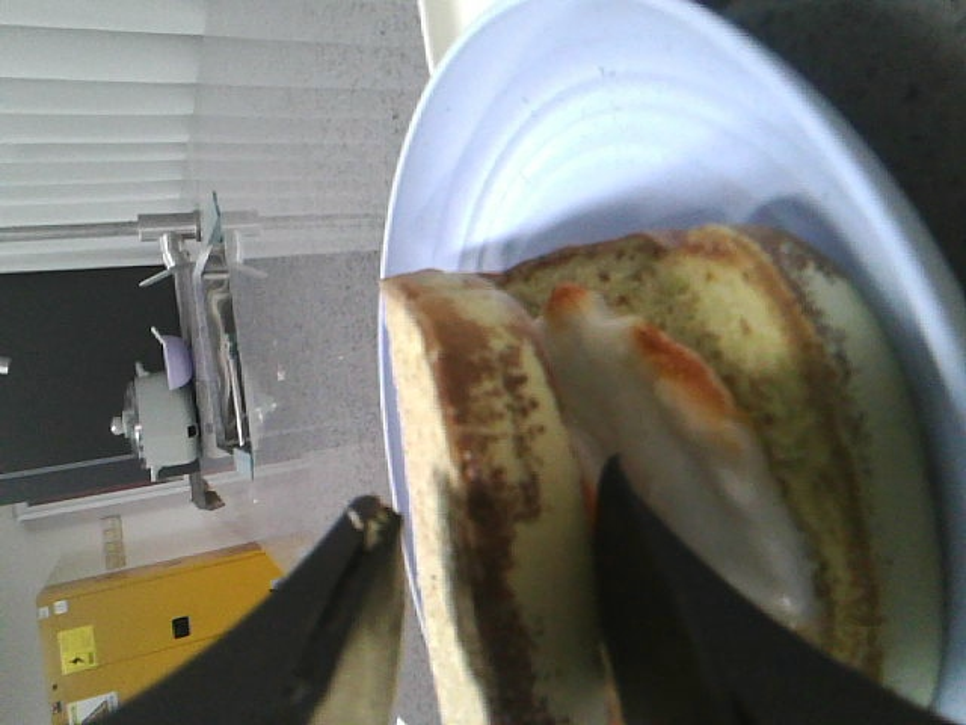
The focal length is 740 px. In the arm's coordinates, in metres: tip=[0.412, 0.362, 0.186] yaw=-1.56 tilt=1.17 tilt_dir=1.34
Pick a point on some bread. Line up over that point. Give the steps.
Bread: at (504, 577)
Where the gripper would land: (497, 549)
Gap right in the image ≈ 0.014 m
Gap up in the image ≈ 0.002 m
Image right, in the arm's axes = (cos(yaw), sin(yaw)) = (cos(-1.56), sin(-1.56)) = (0.011, -1.000)
Image up, in the arm's axes = (-sin(yaw), cos(yaw)) = (1.000, 0.011)
Move = gap right * image right + gap up * image up = 0.014 * (0.011, -1.000) + 0.002 * (1.000, 0.011) = (0.002, -0.014) m
Goal = tip + move = (0.412, 0.362) + (0.002, -0.014) = (0.414, 0.348) m
Length of the move = sqrt(0.002^2 + (-0.014)^2) = 0.014 m
Lined up already (within 0.02 m)? 0.014 < 0.02, so yes
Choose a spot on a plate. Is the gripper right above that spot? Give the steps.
Plate: at (575, 121)
Where the gripper would land: (497, 549)
Gap right in the image ≈ -0.057 m (measured parallel to the ground, though from here the point appears right of the landing spot)
Gap up in the image ≈ 0.076 m
Image right, in the arm's axes = (cos(yaw), sin(yaw)) = (cos(-1.56), sin(-1.56)) = (0.011, -1.000)
Image up, in the arm's axes = (-sin(yaw), cos(yaw)) = (1.000, 0.011)
Move = gap right * image right + gap up * image up = -0.057 * (0.011, -1.000) + 0.076 * (1.000, 0.011) = (0.075, 0.058) m
Goal = tip + move = (0.412, 0.362) + (0.075, 0.058) = (0.487, 0.420) m
Length of the move = sqrt(0.075^2 + 0.058^2) = 0.095 m
Lined up (within 0.02 m)? 0.095 >= 0.02, so no
